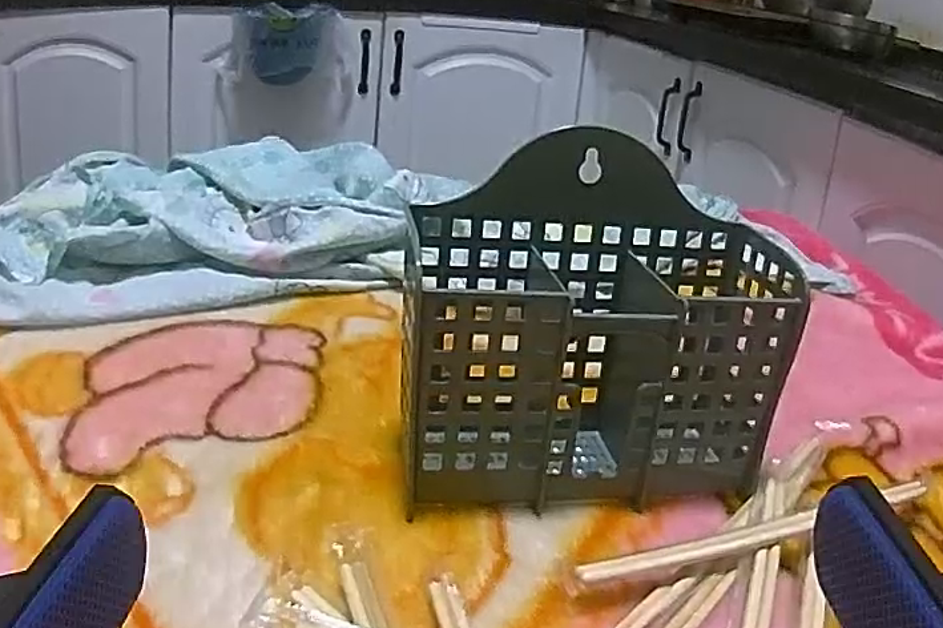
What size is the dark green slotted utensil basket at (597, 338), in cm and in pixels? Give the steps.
Real size ≈ 17.5 cm
Opposite edges: (600, 127), (608, 499)
Size in the image = √((608 - 600)² + (499 - 127)²) = 372 px
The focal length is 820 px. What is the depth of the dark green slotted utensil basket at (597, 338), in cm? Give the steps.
Distance from the camera = focal length · real size / size in the image = 820 · 17.5 / 372 = 38.6 cm
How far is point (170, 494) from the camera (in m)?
0.35
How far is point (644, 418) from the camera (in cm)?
35.8
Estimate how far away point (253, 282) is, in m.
0.55
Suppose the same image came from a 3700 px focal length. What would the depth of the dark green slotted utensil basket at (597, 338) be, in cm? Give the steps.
Distance from the camera = focal length · real size / size in the image = 3700 · 17.5 / 372 = 174.1 cm
